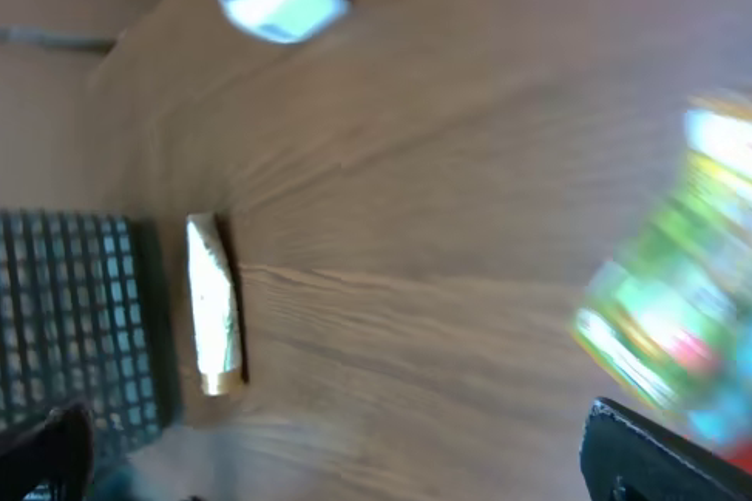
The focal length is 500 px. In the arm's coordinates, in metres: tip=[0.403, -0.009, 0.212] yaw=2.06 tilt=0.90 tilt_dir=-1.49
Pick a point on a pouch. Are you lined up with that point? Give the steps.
Pouch: at (689, 297)
Where the gripper would land, going straight down: (652, 296)
Gap right in the picture ~ 0.013 m
Gap up in the picture ~ 0.002 m
Picture right, in the arm's axes = (cos(yaw), sin(yaw)) = (cos(2.06), sin(2.06)) = (-0.470, 0.883)
Picture up, in the arm's axes = (-sin(yaw), cos(yaw)) = (-0.883, -0.470)
Move = gap right * picture right + gap up * picture up = 0.013 * (-0.470, 0.883) + 0.002 * (-0.883, -0.470) = (-0.008, 0.011) m
Target = tip + move = (0.403, -0.009) + (-0.008, 0.011) = (0.395, 0.002) m
Distance to move = sqrt((-0.008)**2 + 0.011**2) = 0.014 m
Lined up (within 0.02 m)? 0.014 < 0.02, so yes
